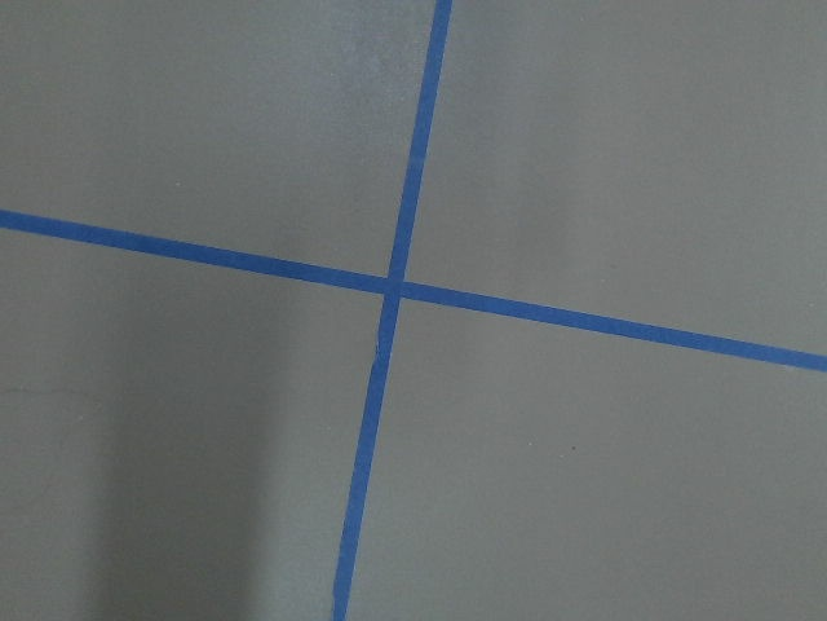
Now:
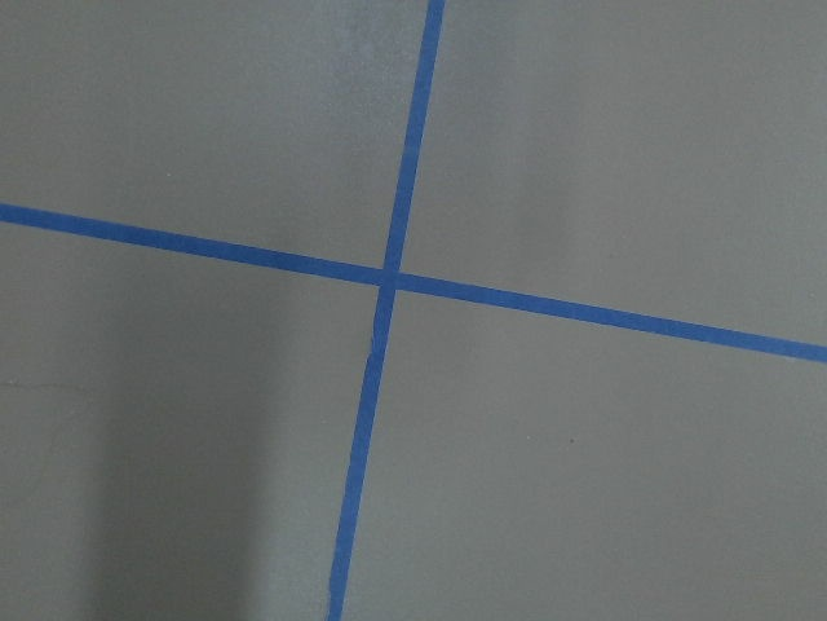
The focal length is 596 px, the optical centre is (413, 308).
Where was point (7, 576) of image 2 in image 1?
[15, 579]
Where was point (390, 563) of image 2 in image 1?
[394, 569]
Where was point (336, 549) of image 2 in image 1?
[340, 554]
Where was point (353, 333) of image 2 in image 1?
[358, 340]
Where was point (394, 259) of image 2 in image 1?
[399, 268]
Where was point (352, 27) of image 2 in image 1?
[358, 41]
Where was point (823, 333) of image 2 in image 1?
[822, 342]
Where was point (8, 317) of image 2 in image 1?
[19, 324]
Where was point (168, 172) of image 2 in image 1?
[177, 182]
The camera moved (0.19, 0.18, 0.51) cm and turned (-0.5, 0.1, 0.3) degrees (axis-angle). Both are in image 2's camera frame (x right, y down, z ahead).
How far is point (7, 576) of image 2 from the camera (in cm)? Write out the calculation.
In image 1: (15, 579)
Lens distortion: small
Corrected for the turn = (15, 579) rotated by (0.5, -0.1, -0.3) degrees = (16, 575)
Shift in x = 16 − 7 = 9 px, too small to triangulate
Depth ≈ 32.5 cm
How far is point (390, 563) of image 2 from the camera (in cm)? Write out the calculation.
In image 1: (394, 569)
Lens distortion: small
Corrected for the turn = (394, 569) rotated by (0.5, -0.1, -0.3) degrees = (394, 563)
Shift in x = 394 − 390 = 4 px, too small to triangulate
Depth ≈ 34.9 cm
